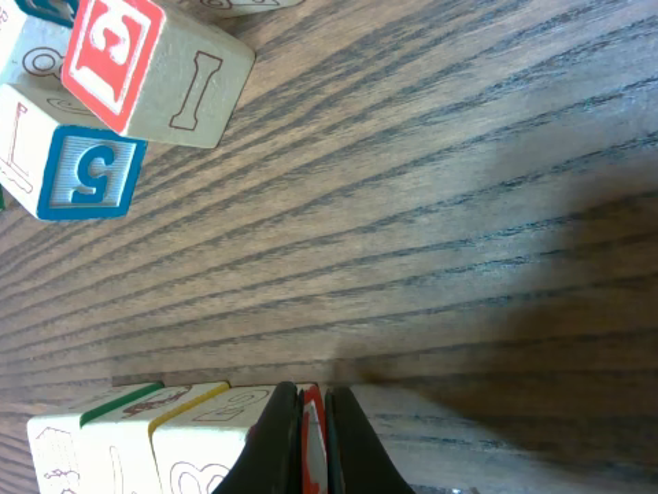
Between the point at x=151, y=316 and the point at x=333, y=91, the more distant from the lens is the point at x=151, y=316.
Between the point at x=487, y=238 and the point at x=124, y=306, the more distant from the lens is the point at x=124, y=306.
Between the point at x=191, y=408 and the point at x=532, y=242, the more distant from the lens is the point at x=191, y=408.
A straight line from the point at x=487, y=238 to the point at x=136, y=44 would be 9 cm long.
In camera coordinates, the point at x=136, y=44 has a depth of 10 cm.
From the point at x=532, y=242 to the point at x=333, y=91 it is 6 cm.
